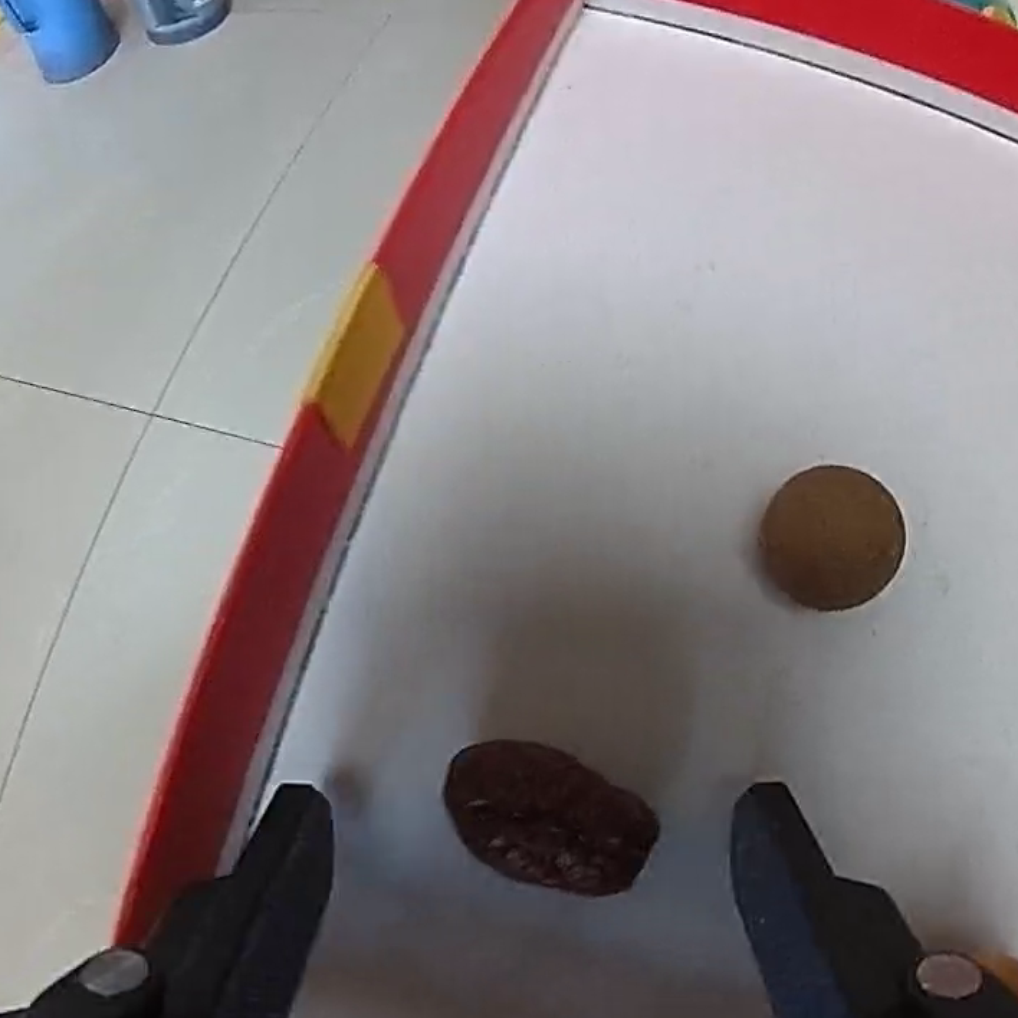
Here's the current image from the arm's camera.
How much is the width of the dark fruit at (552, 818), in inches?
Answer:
About 0.7 in across.
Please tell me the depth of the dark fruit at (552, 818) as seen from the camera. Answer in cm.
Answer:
The depth is 11.5 cm.
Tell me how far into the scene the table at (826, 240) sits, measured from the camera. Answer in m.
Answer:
Close to 0.158 m.
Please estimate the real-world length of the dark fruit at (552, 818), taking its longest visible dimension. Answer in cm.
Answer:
About 3.0 cm.
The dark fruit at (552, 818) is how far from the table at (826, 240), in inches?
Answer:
The distance is about 4.8 in.
